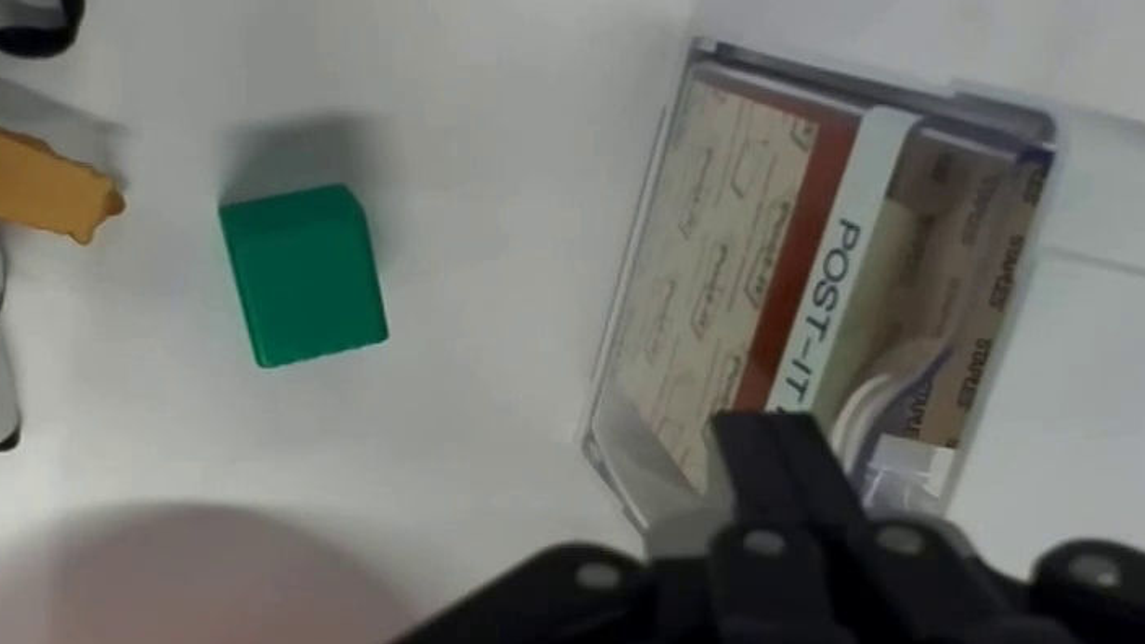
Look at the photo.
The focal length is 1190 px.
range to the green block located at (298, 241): 25.4 cm
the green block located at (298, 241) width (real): 3.0 cm
